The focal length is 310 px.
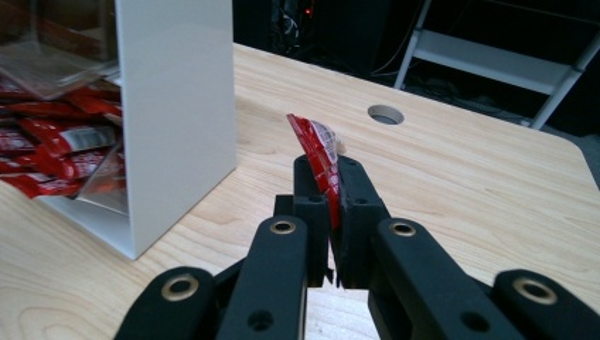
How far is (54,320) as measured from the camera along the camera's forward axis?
0.190 meters

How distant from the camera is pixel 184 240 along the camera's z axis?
0.241 m

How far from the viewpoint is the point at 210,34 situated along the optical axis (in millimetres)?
202

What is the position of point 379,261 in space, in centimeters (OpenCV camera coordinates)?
(1.9, 2.1, 7.2)

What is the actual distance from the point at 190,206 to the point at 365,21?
58.10 inches

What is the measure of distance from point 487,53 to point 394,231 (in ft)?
6.323

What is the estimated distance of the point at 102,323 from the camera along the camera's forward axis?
192mm

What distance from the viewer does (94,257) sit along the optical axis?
0.734 ft

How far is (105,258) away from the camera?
0.224m

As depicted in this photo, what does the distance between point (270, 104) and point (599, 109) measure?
2.080m

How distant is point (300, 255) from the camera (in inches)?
2.55

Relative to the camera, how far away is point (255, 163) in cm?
31.7

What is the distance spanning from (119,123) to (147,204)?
6.0 cm

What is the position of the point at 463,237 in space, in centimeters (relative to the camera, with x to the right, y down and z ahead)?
(14.8, 5.9, 27.4)

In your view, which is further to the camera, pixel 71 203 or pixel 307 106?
pixel 307 106

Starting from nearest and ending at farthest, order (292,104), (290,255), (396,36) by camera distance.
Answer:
(290,255) → (292,104) → (396,36)

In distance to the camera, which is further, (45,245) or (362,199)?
(45,245)

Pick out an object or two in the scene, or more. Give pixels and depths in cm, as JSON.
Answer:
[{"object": "red packets", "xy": [48, 142], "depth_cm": 15.9}]
